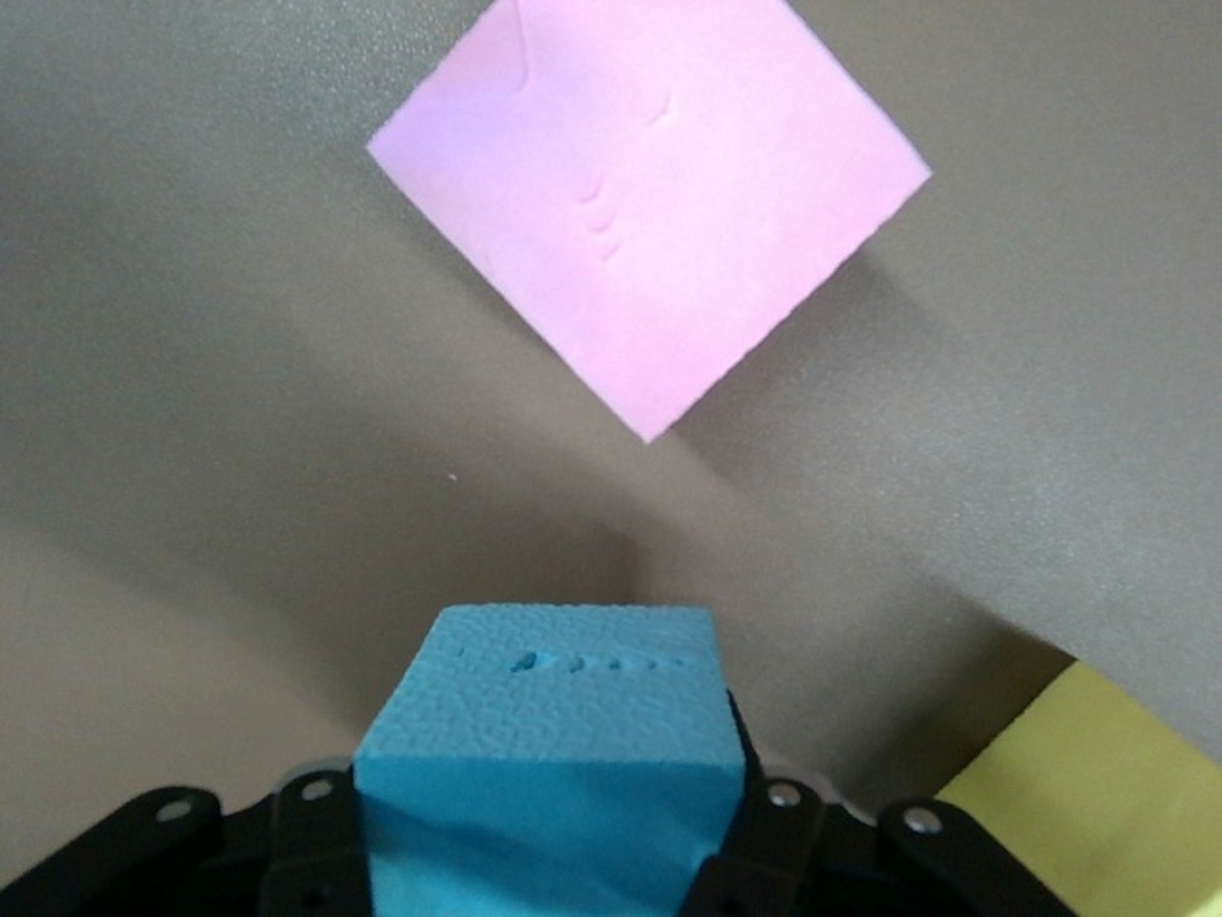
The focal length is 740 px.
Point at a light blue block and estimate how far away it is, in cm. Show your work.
Pixel: (548, 765)
Edge pixels: (356, 761), (741, 761)
Size in the image = 741 - 356 = 385 px
Physical size ≈ 5.8 cm
Depth = focal length * physical size / size in the image = 740 * 5.8 / 385 = 11.1 cm
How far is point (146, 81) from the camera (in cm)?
16.7
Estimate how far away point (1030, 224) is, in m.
0.17
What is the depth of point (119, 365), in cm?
18.0
